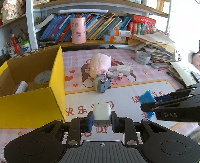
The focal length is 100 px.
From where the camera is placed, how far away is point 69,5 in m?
0.504

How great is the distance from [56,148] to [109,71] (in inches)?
13.25

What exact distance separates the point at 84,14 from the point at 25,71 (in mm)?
476

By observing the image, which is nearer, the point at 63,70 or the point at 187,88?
the point at 187,88

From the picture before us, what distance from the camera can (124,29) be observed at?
2.058 feet

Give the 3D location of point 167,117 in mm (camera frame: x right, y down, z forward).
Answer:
(98, 50, 116)

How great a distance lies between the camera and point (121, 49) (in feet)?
2.027

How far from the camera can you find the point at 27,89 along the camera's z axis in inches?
11.59

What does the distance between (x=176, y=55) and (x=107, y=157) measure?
2.025 feet

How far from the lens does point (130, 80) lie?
353 mm

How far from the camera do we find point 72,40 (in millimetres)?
563

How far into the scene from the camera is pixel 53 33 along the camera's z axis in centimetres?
55.5

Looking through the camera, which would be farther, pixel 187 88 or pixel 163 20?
pixel 163 20

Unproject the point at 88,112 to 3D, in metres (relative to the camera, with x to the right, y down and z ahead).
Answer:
(-0.030, 0.077, 0.243)

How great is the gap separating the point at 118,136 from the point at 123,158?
174mm

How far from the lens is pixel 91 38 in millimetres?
627

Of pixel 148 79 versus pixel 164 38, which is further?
pixel 164 38
